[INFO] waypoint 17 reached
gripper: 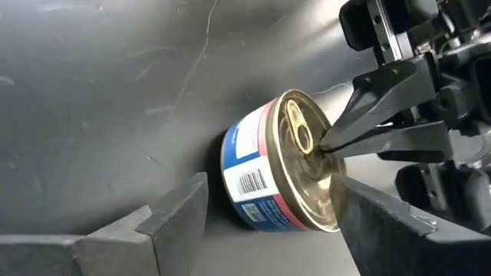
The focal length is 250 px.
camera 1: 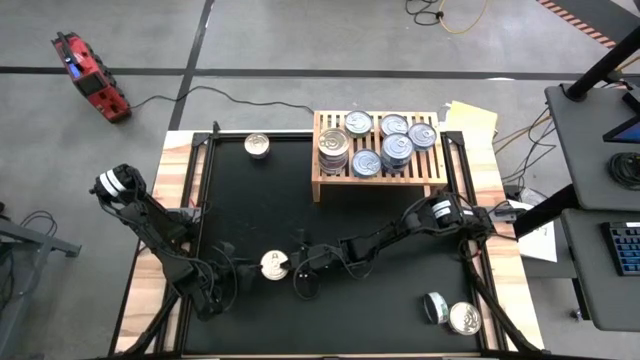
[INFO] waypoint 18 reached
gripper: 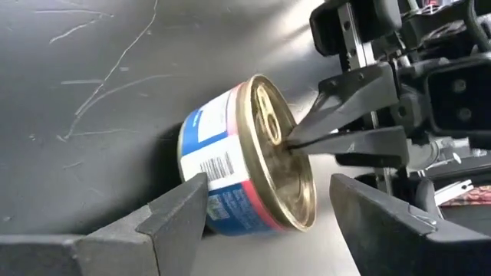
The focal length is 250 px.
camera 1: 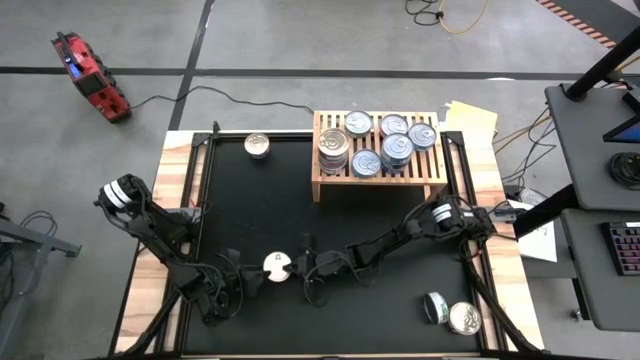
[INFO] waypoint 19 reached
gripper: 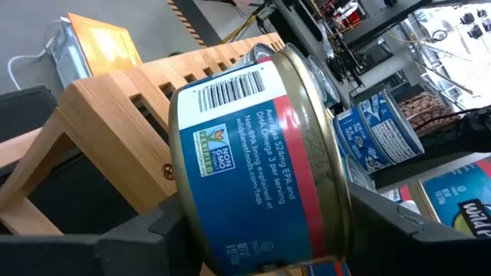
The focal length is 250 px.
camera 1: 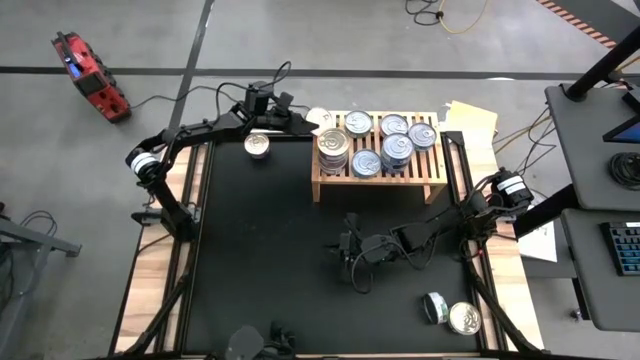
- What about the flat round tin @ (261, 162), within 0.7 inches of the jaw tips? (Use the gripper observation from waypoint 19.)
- Nope.
